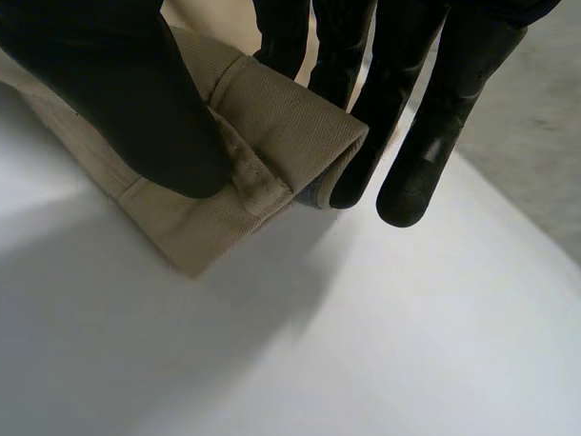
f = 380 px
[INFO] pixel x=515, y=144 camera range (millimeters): 567
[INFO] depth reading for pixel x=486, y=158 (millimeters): 592
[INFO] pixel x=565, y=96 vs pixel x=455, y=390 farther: pixel x=565, y=96
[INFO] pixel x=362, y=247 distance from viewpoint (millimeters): 265
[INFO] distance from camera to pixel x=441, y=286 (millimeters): 284
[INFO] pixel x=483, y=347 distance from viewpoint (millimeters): 271
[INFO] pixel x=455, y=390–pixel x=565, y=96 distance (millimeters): 485
